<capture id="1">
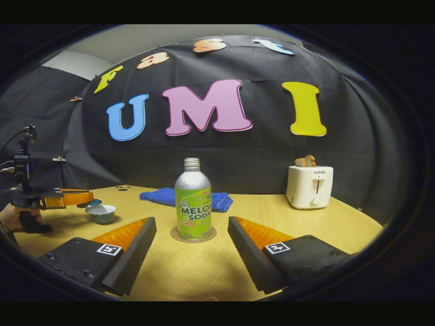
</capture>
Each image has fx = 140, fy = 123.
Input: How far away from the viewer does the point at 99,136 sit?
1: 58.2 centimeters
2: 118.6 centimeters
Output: 1
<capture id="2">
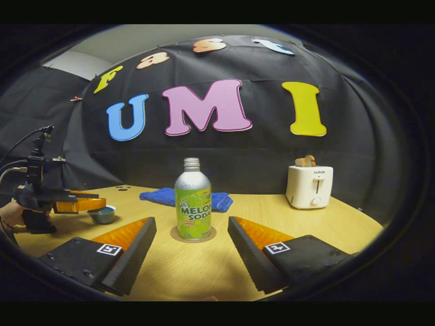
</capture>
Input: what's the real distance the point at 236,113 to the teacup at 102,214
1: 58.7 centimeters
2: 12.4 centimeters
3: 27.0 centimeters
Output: 1
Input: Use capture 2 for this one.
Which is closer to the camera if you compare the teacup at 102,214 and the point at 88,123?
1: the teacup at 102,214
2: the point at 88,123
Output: 1
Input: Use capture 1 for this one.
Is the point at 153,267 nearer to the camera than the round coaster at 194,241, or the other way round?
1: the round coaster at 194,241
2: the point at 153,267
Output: 2
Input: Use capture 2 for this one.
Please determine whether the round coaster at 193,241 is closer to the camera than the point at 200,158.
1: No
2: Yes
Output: 2
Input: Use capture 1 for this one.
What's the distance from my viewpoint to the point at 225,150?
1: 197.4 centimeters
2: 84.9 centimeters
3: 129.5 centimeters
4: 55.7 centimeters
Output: 4
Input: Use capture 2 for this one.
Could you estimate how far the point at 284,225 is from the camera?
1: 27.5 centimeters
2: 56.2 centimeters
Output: 1
